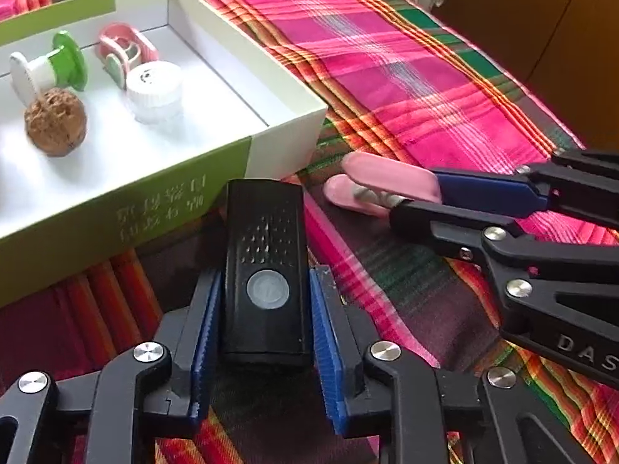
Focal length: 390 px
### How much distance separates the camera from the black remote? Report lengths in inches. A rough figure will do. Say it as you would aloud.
Five inches.

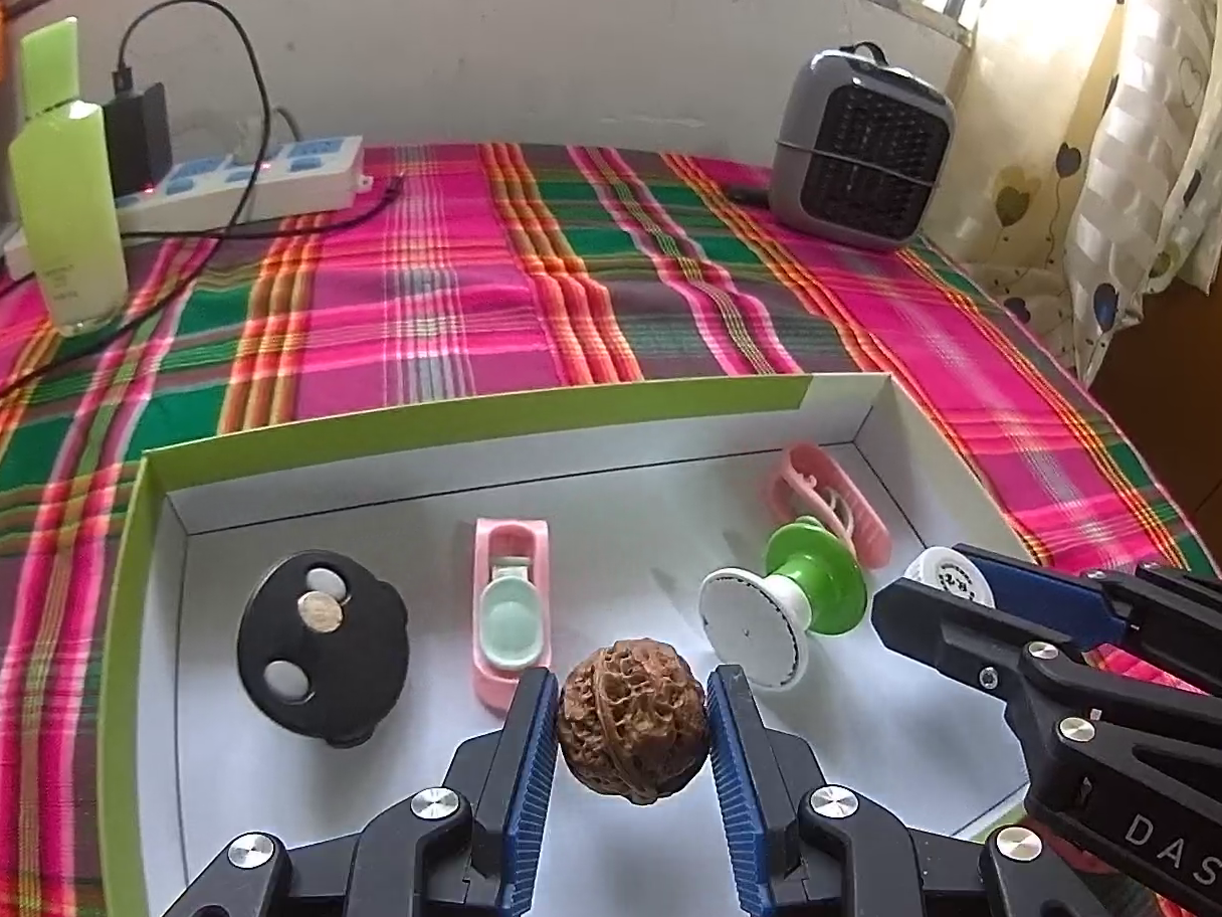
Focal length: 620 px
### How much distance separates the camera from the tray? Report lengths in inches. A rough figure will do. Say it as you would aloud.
Five inches.

